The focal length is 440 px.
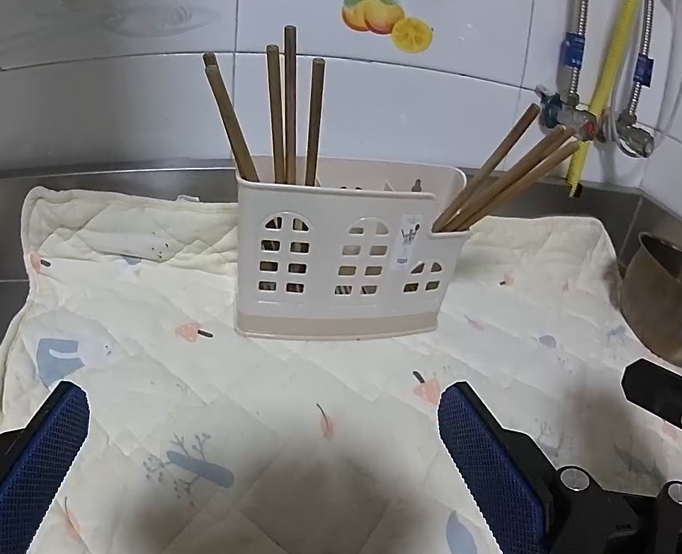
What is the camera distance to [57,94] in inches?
12.77

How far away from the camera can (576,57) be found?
416 mm

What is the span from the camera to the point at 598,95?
47.5 centimetres

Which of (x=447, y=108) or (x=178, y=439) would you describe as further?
(x=447, y=108)

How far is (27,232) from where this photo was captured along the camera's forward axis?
34.3cm

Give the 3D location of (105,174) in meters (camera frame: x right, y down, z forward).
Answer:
(-0.219, -0.097, 0.359)

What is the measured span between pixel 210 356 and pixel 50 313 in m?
0.154

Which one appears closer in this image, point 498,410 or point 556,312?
point 498,410

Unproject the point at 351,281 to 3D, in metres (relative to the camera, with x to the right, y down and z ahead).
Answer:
(0.009, 0.004, 0.357)

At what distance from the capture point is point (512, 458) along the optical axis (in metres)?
0.082

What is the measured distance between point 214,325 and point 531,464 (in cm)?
33.0

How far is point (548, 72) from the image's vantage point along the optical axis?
0.457m

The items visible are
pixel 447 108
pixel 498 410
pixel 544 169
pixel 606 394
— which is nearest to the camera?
pixel 544 169

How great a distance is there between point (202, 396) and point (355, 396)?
4.63 inches

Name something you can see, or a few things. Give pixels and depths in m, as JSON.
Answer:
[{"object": "quilted mat", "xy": [189, 408], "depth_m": 0.295}]

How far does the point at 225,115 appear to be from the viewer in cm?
25.0

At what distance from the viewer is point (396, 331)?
0.402 metres
